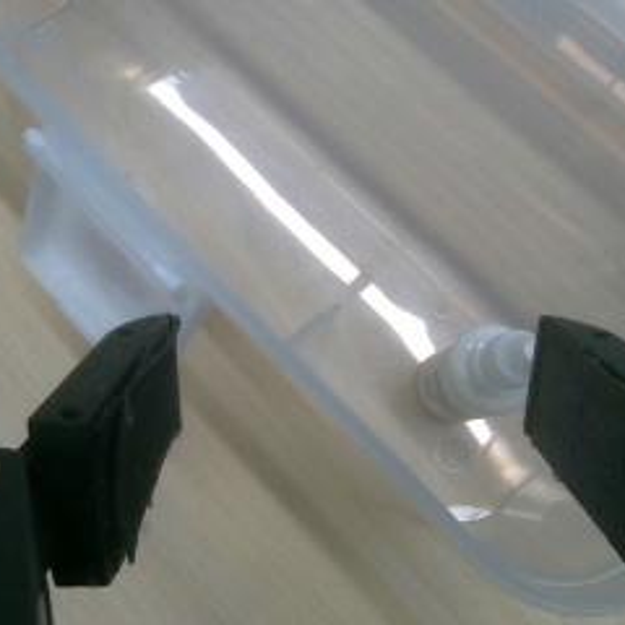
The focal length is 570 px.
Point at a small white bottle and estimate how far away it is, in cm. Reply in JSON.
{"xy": [470, 373], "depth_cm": 20.3}
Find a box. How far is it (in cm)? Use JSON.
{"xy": [298, 167], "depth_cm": 25.6}
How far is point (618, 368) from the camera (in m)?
0.079
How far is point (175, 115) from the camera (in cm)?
26.1
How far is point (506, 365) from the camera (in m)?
0.187
